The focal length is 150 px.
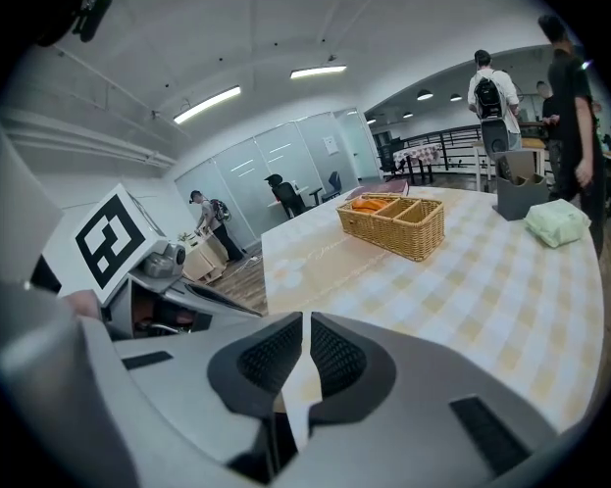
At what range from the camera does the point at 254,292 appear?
5.997 feet

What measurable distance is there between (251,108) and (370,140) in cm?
346.7

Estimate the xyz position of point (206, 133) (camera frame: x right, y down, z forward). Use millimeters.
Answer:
(-2357, -2608, 2637)

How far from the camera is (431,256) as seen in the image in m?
0.260

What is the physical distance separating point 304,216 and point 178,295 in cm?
85.6

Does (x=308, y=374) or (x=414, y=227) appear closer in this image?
(x=308, y=374)

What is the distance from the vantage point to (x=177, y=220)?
2647 mm

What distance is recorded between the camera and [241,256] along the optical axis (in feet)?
10.498

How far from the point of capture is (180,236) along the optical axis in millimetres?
2545

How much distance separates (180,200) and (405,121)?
6.685 metres

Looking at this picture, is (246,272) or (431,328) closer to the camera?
(431,328)

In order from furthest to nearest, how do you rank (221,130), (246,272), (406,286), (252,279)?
1. (221,130)
2. (246,272)
3. (252,279)
4. (406,286)

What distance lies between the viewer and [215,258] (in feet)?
9.153

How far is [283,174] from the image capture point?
136.34 inches

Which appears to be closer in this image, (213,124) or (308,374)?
(308,374)

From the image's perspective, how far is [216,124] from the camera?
263.2cm

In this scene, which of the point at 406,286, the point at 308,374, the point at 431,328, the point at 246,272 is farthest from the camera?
the point at 246,272

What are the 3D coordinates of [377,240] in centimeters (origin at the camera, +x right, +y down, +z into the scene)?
(18.8, -0.9, 36.6)

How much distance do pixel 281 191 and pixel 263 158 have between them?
191.4 centimetres

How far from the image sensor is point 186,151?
2.625m

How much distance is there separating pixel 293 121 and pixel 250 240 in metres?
3.286

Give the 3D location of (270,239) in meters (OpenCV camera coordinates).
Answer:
(-0.192, -0.024, 0.794)

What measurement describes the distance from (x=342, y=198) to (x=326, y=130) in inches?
145.48
